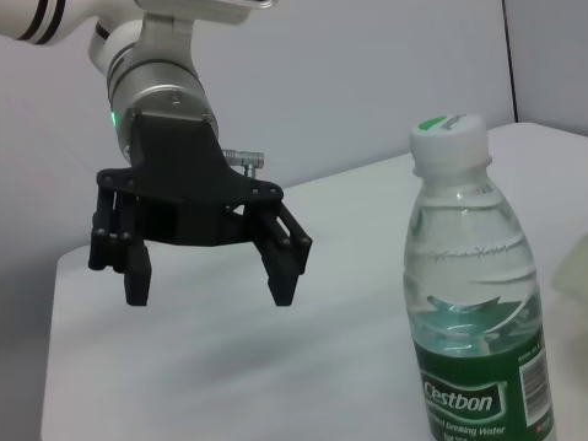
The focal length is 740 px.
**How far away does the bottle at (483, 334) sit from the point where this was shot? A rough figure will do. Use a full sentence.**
From where the picture was taken, the bottle at (483, 334) is about 312 mm away.

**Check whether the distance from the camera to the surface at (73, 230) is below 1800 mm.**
yes

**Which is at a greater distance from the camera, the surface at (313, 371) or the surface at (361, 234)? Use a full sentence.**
Between the surface at (313, 371) and the surface at (361, 234), the object deeper in the scene is the surface at (361, 234).

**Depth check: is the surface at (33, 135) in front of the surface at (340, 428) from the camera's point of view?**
no

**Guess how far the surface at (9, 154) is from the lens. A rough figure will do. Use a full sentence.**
In this image, the depth of the surface at (9, 154) is roughly 803 mm.

